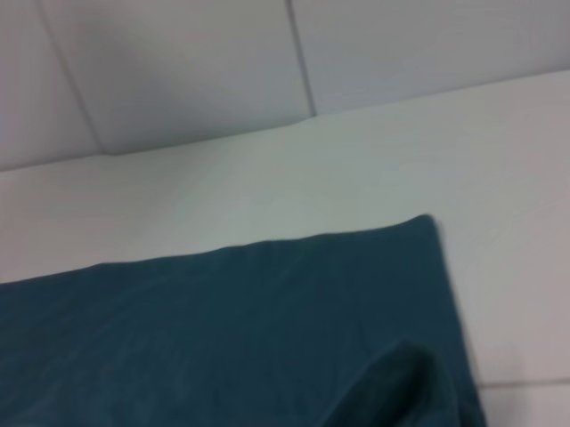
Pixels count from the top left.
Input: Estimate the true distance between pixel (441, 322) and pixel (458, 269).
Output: 7 centimeters
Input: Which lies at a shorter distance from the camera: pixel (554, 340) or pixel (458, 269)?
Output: pixel (554, 340)
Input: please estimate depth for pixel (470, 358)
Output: 36 centimeters
